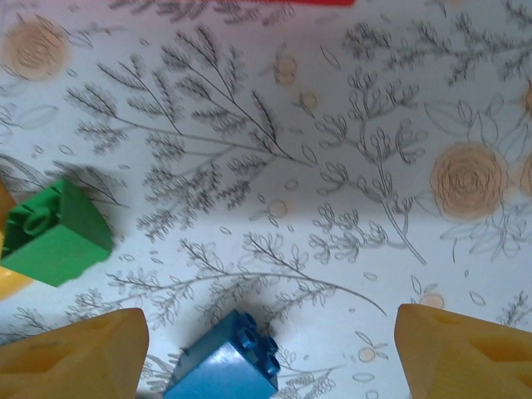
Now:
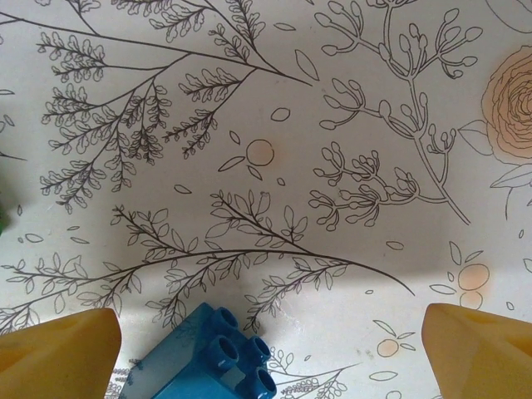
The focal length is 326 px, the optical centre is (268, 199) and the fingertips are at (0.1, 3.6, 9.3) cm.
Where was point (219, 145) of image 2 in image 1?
[250, 202]
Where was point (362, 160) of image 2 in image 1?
[346, 216]
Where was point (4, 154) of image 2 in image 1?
[118, 203]
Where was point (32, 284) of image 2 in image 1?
[124, 288]
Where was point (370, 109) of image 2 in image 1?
[351, 182]
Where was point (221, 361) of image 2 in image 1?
[245, 342]
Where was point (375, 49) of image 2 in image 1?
[354, 144]
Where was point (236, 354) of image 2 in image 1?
[255, 341]
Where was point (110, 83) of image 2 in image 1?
[186, 162]
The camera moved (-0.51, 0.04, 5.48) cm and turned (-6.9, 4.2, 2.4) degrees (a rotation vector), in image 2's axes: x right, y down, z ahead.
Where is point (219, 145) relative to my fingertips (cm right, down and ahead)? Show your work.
Same point in image 1: (250, 202)
Lens distortion: small
With the camera's turn undone = (250, 202) rotated by (6.9, -4.2, -2.4) degrees = (225, 164)
Shift in y = 164 - 145 = 19 px
Pixels from centre = 164 - 199 = -35 px
Depth = (focal length × move down - pixels from centre × move ahead) / shift = (326 × 0.04 - (-35) × 5.48) / 19 = (13.04 - (-191.8)) / 19 = 204.84 / 19 = 10.8 cm
Right of the camera = (x - centre x) × depth / focal length = (219 - 268) × 10.8 / 326 = -1.6 cm
Down from the camera = (y - centre y) × depth / focal length = (145 - 199) × 10.8 / 326 = -1.8 cm
From the fingertips = (right, down, depth) - fingertips = (-1.6, -1.8, 10.8) - (0.1, 3.6, 9.3) = (-1.7, -5.4, 1.5) cm
Between the fingers? no
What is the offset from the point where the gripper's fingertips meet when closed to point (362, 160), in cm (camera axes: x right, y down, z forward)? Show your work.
Same point in image 1: (346, 216)
Lens distortion: small
With the camera's turn undone = (346, 216) rotated by (6.9, -4.2, -2.4) degrees = (321, 174)
Shift in x = 321 - 362 = -41 px
Pixels from centre = 321 - 268 = 53 px
Depth = (focal length × move right - pixels from centre × move ahead) / shift = (326 × (-0.51) - 53 × 5.48) / (-41) = (-166.26 - 290.44) / (-41) = -456.7 / (-41) = 11.1 cm
Right of the camera = (x - centre x) × depth / focal length = (362 - 268) × 11.1 / 326 = 3.2 cm
Down from the camera = (y - centre y) × depth / focal length = (160 - 199) × 11.1 / 326 = -1.3 cm
From the fingertips = (right, down, depth) - fingertips = (3.2, -1.3, 11.1) - (0.1, 3.6, 9.3) = (3.1, -4.9, 1.8) cm
Between the fingers? no
